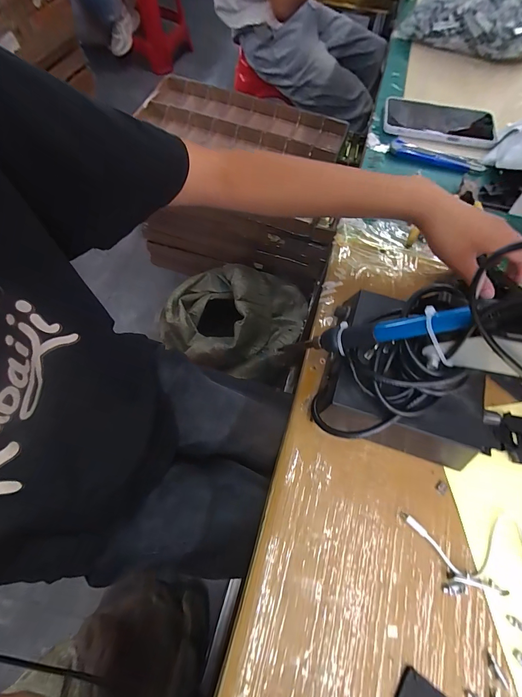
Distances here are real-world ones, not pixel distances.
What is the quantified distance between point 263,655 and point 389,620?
3.98 inches

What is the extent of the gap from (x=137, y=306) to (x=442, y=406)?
1.11 meters

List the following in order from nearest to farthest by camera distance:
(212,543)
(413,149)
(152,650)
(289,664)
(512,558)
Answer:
(289,664) < (512,558) < (212,543) < (413,149) < (152,650)

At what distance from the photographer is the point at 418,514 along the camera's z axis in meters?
0.28

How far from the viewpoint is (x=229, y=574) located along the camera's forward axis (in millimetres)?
392

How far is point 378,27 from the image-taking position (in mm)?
1220

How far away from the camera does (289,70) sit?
1.04 meters

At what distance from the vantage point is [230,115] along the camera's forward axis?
3.340 feet

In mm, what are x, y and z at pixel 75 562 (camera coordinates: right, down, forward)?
(-228, 263, 392)

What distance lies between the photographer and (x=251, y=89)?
3.768ft

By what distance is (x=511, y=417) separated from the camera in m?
0.31

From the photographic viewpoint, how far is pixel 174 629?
2.411 ft

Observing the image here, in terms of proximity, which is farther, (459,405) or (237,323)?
(237,323)

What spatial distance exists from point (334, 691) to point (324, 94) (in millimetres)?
1422

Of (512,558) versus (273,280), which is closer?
(512,558)

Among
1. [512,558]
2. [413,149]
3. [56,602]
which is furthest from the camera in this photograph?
[56,602]

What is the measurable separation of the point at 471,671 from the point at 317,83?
1.38 m

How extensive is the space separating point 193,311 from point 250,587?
0.79 metres

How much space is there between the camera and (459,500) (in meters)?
0.28

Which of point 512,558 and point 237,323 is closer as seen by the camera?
point 512,558

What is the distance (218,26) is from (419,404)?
103.38 inches

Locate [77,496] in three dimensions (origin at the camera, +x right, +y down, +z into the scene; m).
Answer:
(-0.238, 0.193, 0.414)

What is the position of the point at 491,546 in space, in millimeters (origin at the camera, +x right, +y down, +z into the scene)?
(195, 167, 269)
